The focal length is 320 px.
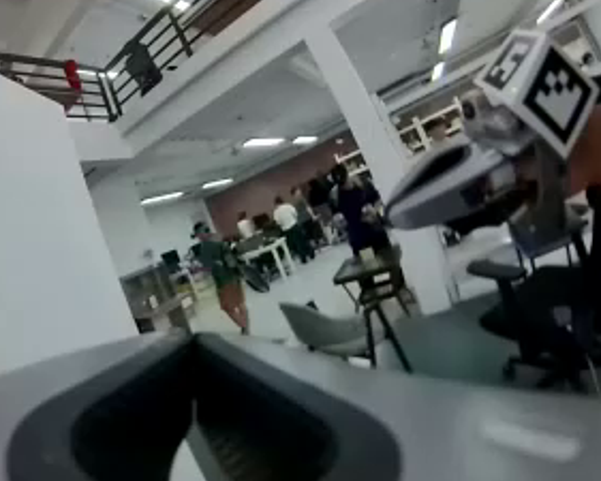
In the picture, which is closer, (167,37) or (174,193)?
(167,37)

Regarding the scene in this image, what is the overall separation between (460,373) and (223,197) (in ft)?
16.81

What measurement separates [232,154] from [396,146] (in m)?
3.42

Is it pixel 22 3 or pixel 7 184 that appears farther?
pixel 22 3

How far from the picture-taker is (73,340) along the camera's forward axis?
95.4 centimetres

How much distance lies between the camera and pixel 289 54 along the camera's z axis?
8.357 feet

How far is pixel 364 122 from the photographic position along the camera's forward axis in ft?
7.96

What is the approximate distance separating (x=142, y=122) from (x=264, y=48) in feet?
5.13

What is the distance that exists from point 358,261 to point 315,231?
8.893 feet

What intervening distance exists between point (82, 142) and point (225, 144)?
244.3 centimetres

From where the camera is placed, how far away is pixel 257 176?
20.434 feet

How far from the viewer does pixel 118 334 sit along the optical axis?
3.779 ft

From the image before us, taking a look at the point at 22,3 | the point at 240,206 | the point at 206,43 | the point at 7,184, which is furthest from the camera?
the point at 240,206

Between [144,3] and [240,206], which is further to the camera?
[240,206]

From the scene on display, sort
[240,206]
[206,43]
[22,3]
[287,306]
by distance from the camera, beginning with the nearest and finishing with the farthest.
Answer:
[287,306], [206,43], [22,3], [240,206]

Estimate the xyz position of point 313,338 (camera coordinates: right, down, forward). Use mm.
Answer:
(78, 512, 1759)

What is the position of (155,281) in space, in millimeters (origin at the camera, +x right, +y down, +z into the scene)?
(-2113, 676, 4545)

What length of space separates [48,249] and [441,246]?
8.635ft

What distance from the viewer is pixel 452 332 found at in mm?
2341

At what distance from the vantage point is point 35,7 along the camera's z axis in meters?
2.93

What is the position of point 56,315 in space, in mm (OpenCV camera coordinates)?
(-807, 303, 912)

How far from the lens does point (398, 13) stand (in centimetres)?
308.8

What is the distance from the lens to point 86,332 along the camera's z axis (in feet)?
3.33
